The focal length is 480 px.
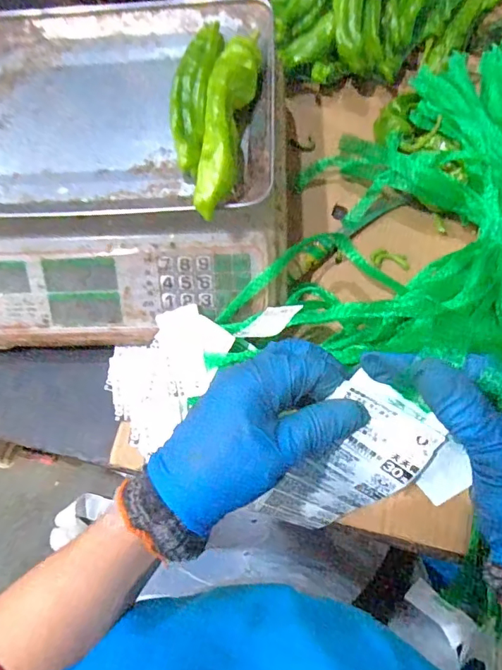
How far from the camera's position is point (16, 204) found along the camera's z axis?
41.2cm

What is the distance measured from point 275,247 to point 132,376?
0.587 feet

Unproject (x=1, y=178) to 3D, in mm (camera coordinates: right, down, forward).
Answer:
(-222, -138, 423)

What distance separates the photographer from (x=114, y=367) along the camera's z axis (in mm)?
462

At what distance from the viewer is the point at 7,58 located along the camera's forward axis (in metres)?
0.479

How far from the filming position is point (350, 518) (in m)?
0.416

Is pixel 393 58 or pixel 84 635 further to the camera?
pixel 393 58

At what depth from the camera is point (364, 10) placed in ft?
1.728

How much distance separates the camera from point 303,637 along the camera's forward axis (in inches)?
10.42

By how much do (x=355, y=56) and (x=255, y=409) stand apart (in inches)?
18.22

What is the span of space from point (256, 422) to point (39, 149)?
0.346 metres

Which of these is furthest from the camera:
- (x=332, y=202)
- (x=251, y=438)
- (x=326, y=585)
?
(x=332, y=202)

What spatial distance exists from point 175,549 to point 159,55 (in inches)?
17.45

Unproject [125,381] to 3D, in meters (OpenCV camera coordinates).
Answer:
(-0.119, 0.044, 0.453)

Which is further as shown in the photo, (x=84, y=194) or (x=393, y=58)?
(x=393, y=58)

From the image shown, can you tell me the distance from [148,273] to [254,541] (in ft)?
1.061

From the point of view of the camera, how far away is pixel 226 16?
0.463 metres

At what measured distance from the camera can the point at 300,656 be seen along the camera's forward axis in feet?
0.816

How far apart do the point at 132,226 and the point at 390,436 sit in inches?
11.53

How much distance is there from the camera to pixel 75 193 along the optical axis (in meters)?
0.415

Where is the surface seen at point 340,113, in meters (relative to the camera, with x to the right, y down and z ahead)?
(0.107, -0.264, 0.571)

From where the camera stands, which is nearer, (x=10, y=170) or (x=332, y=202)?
(x=10, y=170)

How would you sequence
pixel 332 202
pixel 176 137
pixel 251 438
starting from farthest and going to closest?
pixel 332 202, pixel 176 137, pixel 251 438
